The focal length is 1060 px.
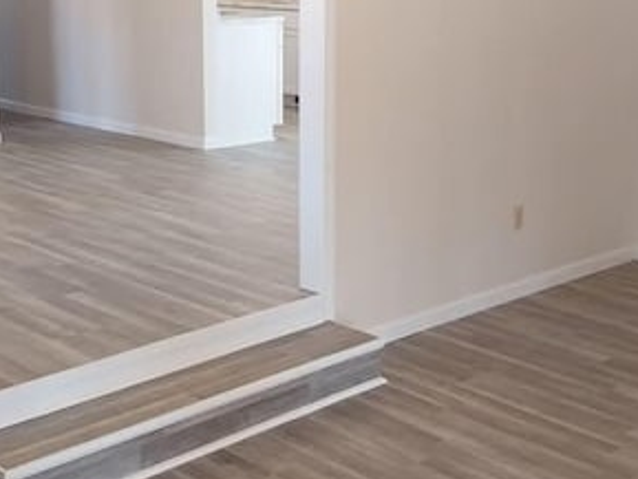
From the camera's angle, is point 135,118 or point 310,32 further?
point 135,118

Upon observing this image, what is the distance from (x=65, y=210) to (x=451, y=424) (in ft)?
9.33

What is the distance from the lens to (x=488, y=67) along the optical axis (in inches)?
175

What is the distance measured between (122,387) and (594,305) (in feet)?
7.57

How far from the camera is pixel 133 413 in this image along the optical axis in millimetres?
3227

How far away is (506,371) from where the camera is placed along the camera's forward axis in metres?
4.03

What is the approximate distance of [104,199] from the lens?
19.4 feet

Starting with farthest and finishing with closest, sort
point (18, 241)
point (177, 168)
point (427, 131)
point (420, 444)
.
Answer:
point (177, 168), point (18, 241), point (427, 131), point (420, 444)

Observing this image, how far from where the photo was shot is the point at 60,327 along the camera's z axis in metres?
3.88

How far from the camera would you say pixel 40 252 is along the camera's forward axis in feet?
16.0

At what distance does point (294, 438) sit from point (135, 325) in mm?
798

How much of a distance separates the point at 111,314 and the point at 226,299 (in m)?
0.45

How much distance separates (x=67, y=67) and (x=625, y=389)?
5.81 meters

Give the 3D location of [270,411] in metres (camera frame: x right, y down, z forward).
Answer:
(-0.16, 0.56, 3.54)

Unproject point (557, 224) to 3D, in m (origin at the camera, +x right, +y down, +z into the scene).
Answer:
(1.10, -0.08, 4.98)

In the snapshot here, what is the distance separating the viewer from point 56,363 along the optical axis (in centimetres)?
356

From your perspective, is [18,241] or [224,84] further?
[224,84]

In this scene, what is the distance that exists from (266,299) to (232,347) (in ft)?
1.63

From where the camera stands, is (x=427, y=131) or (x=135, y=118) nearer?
(x=427, y=131)

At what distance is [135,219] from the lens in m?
5.47

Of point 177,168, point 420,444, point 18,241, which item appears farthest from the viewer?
point 177,168

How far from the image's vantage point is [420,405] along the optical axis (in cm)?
373

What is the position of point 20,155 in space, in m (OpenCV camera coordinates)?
(-2.03, -0.57, 7.14)
